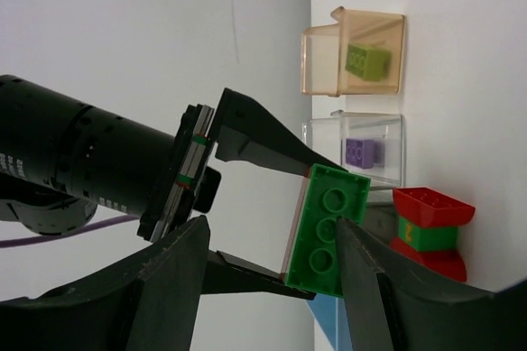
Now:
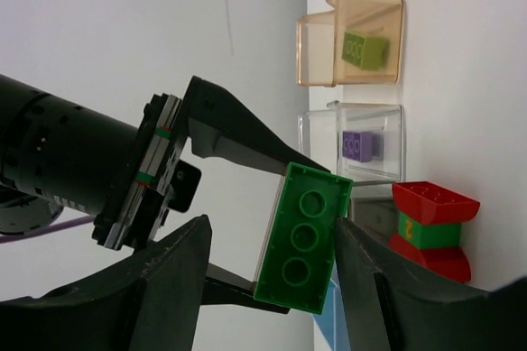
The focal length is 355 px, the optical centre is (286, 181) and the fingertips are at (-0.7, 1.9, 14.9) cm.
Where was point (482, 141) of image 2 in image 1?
[477, 150]
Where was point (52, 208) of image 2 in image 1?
[87, 211]
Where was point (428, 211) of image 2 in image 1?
[426, 215]
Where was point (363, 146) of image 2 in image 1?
[365, 153]
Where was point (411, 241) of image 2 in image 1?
[411, 243]
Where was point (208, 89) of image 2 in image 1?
[239, 100]
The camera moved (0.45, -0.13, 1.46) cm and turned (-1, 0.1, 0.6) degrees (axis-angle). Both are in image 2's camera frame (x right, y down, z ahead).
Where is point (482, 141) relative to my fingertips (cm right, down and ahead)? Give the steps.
In image 1: (477, 150)
Lens distortion: small
Corrected for the turn = (477, 150) rotated by (1, -0.1, -0.6) degrees = (476, 142)
Shift in x = 476 - 482 = -6 px, too small to triangulate
Depth by eye ~ 22.4 cm
Right of the camera ~ 12.5 cm
Down from the camera ~ -2.6 cm
Offset = (right, down, depth) - fingertips = (12.5, -2.6, 22.4) - (-0.7, 1.9, 14.9) = (13.2, -4.5, 7.5) cm
Between the fingers? no
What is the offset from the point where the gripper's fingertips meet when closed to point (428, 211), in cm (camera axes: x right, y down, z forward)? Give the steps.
In image 1: (426, 215)
Lens distortion: small
Corrected for the turn = (426, 215) rotated by (1, -0.1, -0.6) degrees = (425, 207)
Shift in y = 207 - 211 = -4 px, too small to triangulate
Depth by eye ~ 23.6 cm
Right of the camera = (x - centre x) * depth / focal length = (428 - 286) * 23.6 / 355 = 9.4 cm
Down from the camera = (y - centre y) * depth / focal length = (211 - 181) * 23.6 / 355 = 2.0 cm
Offset = (right, down, depth) - fingertips = (9.4, 2.0, 23.6) - (-0.7, 1.9, 14.9) = (10.1, 0.1, 8.7) cm
Between the fingers? no
